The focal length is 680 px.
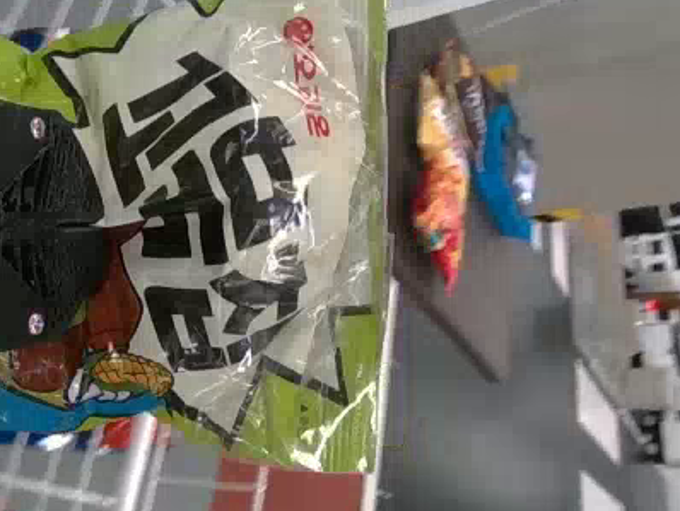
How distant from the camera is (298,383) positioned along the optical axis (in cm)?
18.4

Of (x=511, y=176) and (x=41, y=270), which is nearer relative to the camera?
(x=41, y=270)

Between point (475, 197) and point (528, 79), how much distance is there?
1.767 ft

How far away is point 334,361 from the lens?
0.612 feet

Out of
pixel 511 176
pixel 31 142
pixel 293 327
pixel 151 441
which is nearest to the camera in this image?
pixel 31 142

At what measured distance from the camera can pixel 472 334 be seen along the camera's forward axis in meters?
1.484

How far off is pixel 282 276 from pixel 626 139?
2.068 m

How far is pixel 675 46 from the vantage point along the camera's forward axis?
5.587 ft

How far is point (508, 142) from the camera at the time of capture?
1.654 m

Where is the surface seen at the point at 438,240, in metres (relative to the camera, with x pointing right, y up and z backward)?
(0.175, 0.029, -1.212)

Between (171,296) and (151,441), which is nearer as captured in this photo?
(171,296)

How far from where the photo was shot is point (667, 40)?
1.698m

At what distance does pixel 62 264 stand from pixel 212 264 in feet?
0.119

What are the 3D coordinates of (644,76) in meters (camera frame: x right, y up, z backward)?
(0.825, 0.488, -1.807)

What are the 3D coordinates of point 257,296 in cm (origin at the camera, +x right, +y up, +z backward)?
(-2.2, -1.1, -17.7)

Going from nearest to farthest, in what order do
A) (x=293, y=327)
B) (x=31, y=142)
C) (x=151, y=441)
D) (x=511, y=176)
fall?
(x=31, y=142)
(x=293, y=327)
(x=151, y=441)
(x=511, y=176)

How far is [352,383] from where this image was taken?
0.188 meters

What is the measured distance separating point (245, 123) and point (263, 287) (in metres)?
0.043

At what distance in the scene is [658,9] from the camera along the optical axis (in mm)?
1694

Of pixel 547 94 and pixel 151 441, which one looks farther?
pixel 547 94

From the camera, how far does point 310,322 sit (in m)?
0.184

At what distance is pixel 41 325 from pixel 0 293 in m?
0.016

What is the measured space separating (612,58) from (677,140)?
38.0 cm
